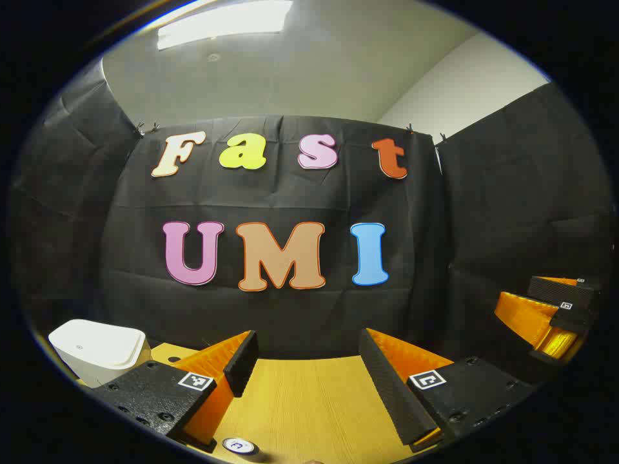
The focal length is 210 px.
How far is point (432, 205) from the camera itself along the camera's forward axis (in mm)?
800

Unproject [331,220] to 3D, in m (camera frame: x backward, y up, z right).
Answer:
(-0.805, 0.054, 0.088)

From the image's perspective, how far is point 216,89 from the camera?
4.690 feet

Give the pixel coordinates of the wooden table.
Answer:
(297, 399)

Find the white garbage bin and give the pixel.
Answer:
(97, 348)

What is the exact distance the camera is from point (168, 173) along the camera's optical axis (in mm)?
802

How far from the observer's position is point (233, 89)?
1.478 m

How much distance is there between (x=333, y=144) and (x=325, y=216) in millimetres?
399

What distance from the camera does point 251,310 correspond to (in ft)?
2.435

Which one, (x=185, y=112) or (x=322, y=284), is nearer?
(x=322, y=284)

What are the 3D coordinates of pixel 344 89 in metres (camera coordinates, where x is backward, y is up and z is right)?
(-1.535, 1.610, 0.347)

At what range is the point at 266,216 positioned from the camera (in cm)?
79.8

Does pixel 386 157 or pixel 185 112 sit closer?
pixel 386 157

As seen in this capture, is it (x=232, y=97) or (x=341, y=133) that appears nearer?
(x=341, y=133)

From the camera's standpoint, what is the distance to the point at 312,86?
1.523 metres

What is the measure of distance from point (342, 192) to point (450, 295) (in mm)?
683

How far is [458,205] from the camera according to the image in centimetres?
71.4

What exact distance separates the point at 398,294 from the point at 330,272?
31.0cm

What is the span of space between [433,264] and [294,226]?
620 millimetres
